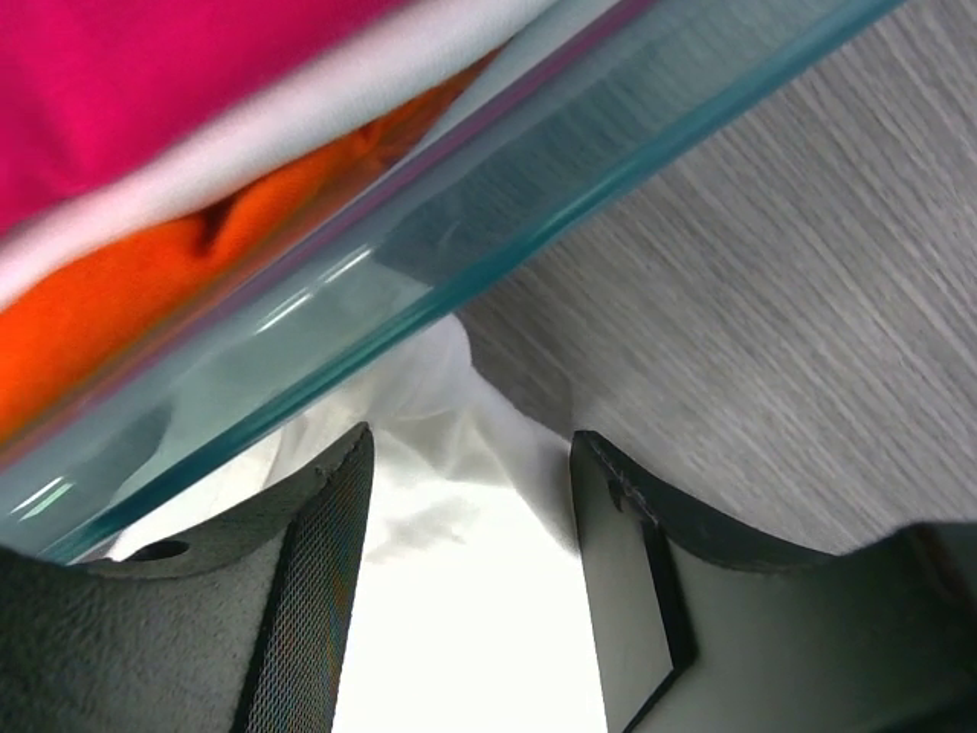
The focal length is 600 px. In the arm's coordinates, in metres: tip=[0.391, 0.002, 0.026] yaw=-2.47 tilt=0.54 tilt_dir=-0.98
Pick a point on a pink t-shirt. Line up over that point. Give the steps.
Pink t-shirt: at (107, 80)
Going straight down, the gripper lands at: (475, 429)
Offset right in the picture ≈ -0.045 m
Offset up in the picture ≈ 0.075 m
Picture right, in the arm's axes = (cos(yaw), sin(yaw)) = (cos(-2.47), sin(-2.47)) = (-0.783, -0.622)
Picture up, in the arm's axes = (-sin(yaw), cos(yaw)) = (0.622, -0.783)
Move = offset right × picture right + offset up × picture up = -0.045 × (-0.783, -0.622) + 0.075 × (0.622, -0.783) = (0.082, -0.031) m
New position = tip + move = (0.391, 0.002) + (0.082, -0.031) = (0.473, -0.029) m
Length of the move = √(0.082² + (-0.031)²) = 0.088 m
Lined up to begin with (within 0.02 m)? 0.088 ≥ 0.02, so no
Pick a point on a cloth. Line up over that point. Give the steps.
Cloth: at (429, 38)
Going straight down, the gripper lands at: (475, 429)
Offset right in the picture ≈ -0.009 m
Offset up in the picture ≈ 0.081 m
Picture right, in the arm's axes = (cos(yaw), sin(yaw)) = (cos(-2.47), sin(-2.47)) = (-0.783, -0.622)
Picture up, in the arm's axes = (-sin(yaw), cos(yaw)) = (0.622, -0.783)
Move = offset right × picture right + offset up × picture up = -0.009 × (-0.783, -0.622) + 0.081 × (0.622, -0.783) = (0.057, -0.058) m
New position = tip + move = (0.391, 0.002) + (0.057, -0.058) = (0.448, -0.056) m
Length of the move = √(0.057² + (-0.058)²) = 0.081 m
Lined up to begin with (within 0.02 m)? 0.081 ≥ 0.02, so no
